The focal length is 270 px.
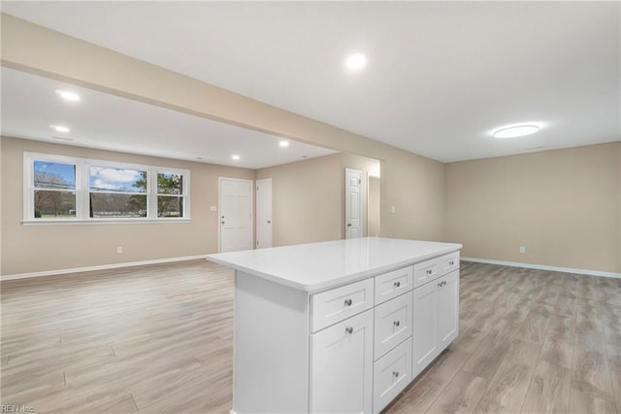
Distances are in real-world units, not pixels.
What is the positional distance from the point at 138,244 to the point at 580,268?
8.98 metres

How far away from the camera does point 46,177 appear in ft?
16.2

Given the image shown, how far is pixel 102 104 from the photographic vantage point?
3.14 metres

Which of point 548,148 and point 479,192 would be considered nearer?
point 548,148

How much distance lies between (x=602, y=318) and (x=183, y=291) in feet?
17.3

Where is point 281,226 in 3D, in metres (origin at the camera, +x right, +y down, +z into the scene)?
(-0.74, 0.52, 6.96)

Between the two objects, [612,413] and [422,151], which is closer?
[612,413]

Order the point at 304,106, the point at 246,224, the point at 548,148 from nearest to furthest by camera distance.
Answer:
the point at 304,106, the point at 548,148, the point at 246,224

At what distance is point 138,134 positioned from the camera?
432 centimetres

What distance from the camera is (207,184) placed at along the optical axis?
6.89 metres

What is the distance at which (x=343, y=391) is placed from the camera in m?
1.31

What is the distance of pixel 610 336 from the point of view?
2568 mm

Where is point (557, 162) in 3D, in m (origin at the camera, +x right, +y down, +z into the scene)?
(4.95, -0.88, 5.36)

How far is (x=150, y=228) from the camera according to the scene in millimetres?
6004

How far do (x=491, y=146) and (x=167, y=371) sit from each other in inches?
239

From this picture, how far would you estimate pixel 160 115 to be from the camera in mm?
3480

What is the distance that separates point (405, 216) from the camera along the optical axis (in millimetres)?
5770

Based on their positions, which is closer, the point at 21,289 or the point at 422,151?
the point at 21,289

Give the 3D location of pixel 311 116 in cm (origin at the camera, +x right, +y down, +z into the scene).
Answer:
(2, -120, 355)

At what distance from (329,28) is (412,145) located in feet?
12.4

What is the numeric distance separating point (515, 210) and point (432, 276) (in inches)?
206

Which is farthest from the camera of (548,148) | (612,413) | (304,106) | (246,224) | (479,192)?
(246,224)

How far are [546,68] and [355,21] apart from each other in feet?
6.23
